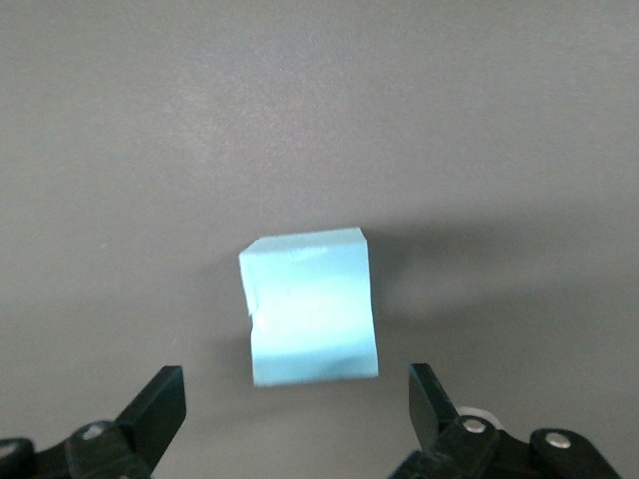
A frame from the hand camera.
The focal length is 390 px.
Q: distance from point [30, 138] to point [73, 115]?
[A] 0.064 m
[B] 0.029 m
[C] 0.043 m
A: B
Q: distance camera point [221, 67]
[A] 0.799 m
[B] 0.210 m
[C] 0.107 m
[D] 0.409 m
A: B
Q: Find the distance between point [512, 208] and point [611, 402].
[A] 0.134 m
[B] 0.243 m
A: A
Q: If I drew a straight line from point [458, 94] to point [579, 35], how long would it be?
[A] 0.043 m
[B] 0.108 m
[C] 0.068 m
[D] 0.027 m
A: C
Q: Quick one: depth of point [579, 35]?
[A] 0.202 m
[B] 0.096 m
A: A
